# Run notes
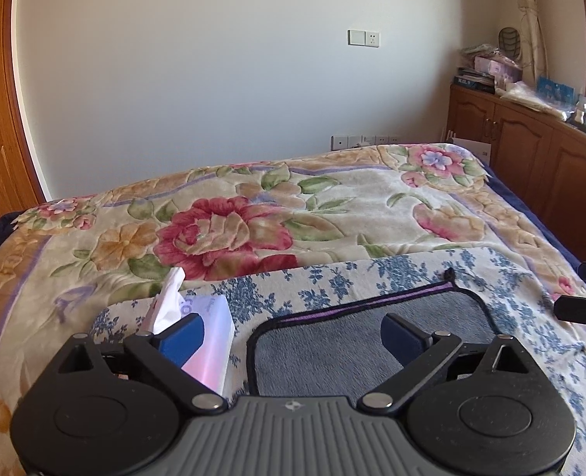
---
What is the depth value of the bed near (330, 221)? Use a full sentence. From the lens, the bed near (330, 221) is about 55.9cm away.
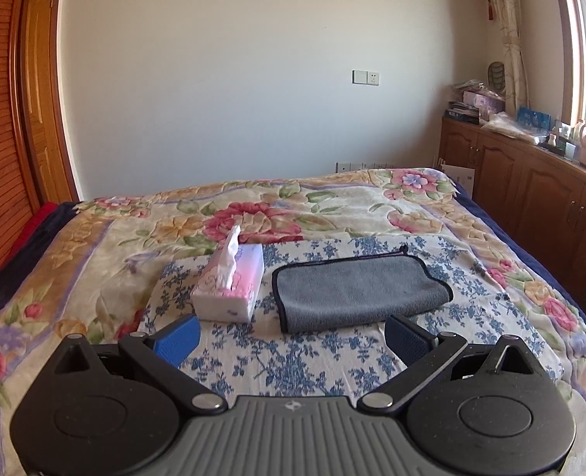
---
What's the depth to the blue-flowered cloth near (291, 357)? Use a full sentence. The depth of the blue-flowered cloth near (291, 357) is 37.5cm.
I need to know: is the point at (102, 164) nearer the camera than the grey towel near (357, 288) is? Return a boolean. False
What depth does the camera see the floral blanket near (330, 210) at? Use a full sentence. The scene depth at the floral blanket near (330, 210) is 85.8cm.
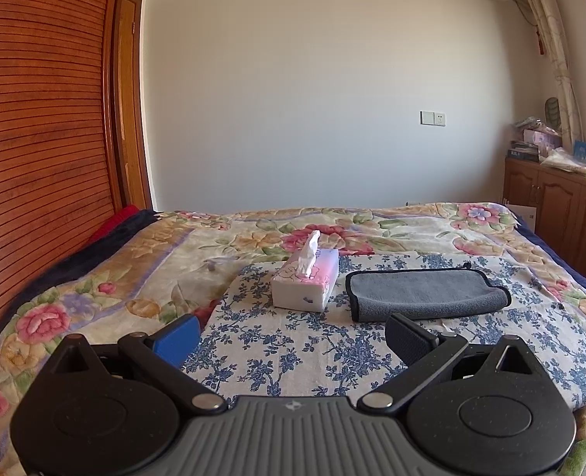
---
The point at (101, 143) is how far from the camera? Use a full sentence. Seen from the camera, the point at (101, 143) lies at a depth of 78.8cm.
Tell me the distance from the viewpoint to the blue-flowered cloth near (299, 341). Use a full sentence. From the viewpoint of this photo, the blue-flowered cloth near (299, 341) is 40.0cm away.
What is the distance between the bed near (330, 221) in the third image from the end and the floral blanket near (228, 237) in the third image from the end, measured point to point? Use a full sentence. distance from the bed near (330, 221) in the third image from the end to the floral blanket near (228, 237) in the third image from the end is roughly 19.7cm
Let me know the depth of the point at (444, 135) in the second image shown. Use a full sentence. The picture puts the point at (444, 135) in the second image shown at a depth of 171.8cm.
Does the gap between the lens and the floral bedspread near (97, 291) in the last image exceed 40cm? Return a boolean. True
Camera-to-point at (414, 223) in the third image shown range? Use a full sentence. The range from the camera to the point at (414, 223) in the third image shown is 93.5cm.
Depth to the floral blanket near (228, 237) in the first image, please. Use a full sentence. The scene depth at the floral blanket near (228, 237) in the first image is 52.9cm.
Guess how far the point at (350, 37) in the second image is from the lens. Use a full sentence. The scene depth at the point at (350, 37) in the second image is 140.2cm.
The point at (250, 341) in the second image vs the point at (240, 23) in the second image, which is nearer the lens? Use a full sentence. Out of the point at (250, 341) in the second image and the point at (240, 23) in the second image, closest to the camera is the point at (250, 341) in the second image.
